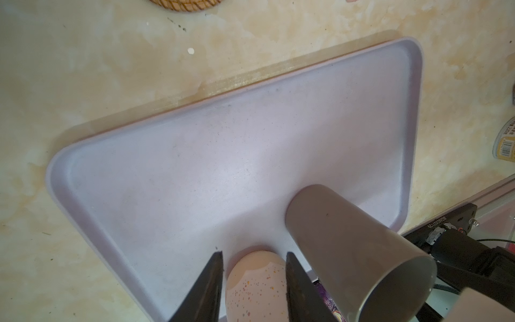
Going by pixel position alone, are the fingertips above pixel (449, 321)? Yes
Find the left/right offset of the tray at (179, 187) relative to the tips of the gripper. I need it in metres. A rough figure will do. Left by 0.07 m
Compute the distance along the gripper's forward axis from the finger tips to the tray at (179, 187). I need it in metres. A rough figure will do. About 0.09 m
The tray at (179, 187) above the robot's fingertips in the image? Yes
